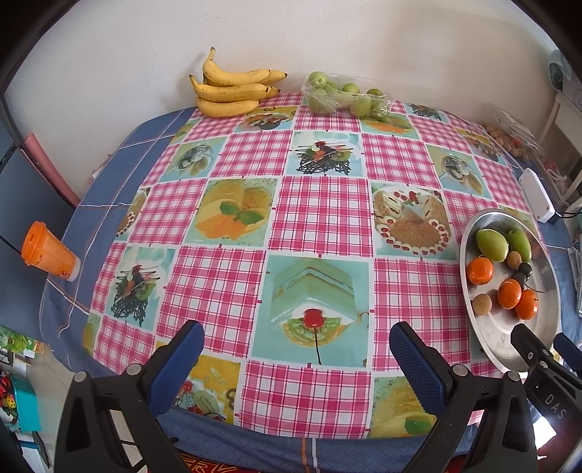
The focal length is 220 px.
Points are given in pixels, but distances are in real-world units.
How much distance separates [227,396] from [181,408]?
6.1 centimetres

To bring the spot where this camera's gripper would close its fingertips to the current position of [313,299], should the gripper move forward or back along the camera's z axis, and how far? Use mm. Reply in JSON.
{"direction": "forward", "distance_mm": 94}

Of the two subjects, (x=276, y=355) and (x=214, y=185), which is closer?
(x=276, y=355)

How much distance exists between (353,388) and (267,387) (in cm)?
8.1

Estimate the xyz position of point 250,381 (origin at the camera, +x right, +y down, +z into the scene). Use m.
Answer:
(-0.044, 0.122, 0.190)

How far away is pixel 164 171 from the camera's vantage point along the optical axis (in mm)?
354

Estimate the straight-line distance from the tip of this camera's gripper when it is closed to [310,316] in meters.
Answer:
0.09

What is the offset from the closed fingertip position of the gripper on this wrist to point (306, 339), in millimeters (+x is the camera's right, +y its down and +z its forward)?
(11, 46, 76)

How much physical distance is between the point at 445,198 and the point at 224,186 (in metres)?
0.33

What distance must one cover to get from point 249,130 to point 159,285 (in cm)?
31.9

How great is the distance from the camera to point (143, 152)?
41.3cm

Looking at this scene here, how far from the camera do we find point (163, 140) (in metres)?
0.42

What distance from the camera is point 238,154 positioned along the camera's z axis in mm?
345

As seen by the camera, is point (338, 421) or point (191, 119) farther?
point (191, 119)

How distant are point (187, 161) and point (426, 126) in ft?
1.60

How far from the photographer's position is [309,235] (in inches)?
10.22

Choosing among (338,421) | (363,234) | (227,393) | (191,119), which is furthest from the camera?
(191,119)

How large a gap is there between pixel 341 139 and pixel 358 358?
330 mm

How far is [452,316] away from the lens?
7.77 inches

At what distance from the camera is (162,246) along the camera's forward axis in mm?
274

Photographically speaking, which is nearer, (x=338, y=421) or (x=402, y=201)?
(x=338, y=421)

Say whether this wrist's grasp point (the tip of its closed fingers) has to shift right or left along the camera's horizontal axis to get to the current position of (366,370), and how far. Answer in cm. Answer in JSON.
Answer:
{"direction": "right", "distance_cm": 6.8}

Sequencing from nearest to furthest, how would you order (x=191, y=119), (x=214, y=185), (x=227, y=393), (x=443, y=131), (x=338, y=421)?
(x=338, y=421), (x=227, y=393), (x=214, y=185), (x=443, y=131), (x=191, y=119)

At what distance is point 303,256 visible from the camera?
0.25 metres

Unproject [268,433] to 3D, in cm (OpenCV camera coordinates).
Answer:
(-2.5, 16.9, 16.3)

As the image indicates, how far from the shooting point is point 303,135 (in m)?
0.35

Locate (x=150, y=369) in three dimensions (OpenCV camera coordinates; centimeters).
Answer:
(-5.4, 4.2, 6.3)
